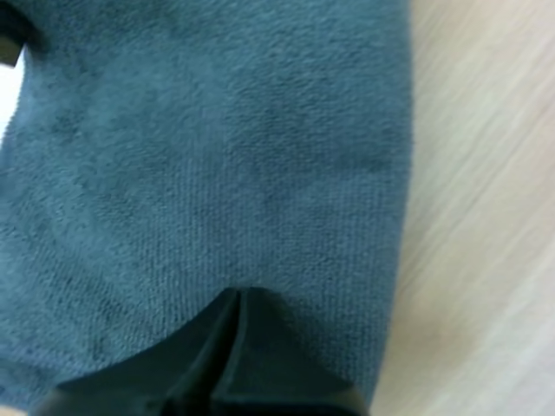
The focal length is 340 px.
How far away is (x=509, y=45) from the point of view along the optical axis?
0.411ft

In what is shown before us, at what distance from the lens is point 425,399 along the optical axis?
4.70 inches

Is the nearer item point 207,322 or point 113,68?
point 207,322

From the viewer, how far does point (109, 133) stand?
0.134m

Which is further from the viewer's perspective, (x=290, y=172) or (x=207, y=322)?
(x=290, y=172)

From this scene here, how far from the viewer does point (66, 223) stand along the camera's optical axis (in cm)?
13.6

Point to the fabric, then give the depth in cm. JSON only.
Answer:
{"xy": [217, 157], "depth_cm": 11.9}

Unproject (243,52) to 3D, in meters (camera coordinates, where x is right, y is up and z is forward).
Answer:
(-0.014, 0.056, 0.118)

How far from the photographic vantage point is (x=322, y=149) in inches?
4.29

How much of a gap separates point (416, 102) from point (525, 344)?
0.095 metres

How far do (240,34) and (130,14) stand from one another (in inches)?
1.96

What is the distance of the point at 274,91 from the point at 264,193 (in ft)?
0.113

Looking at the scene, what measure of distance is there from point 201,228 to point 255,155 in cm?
3.3

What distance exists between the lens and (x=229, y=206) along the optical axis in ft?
0.386

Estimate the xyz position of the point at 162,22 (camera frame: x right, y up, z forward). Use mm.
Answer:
(-46, 74, 130)

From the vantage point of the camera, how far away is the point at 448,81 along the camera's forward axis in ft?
0.429

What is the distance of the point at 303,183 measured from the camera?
111 mm

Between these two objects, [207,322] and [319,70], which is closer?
[207,322]
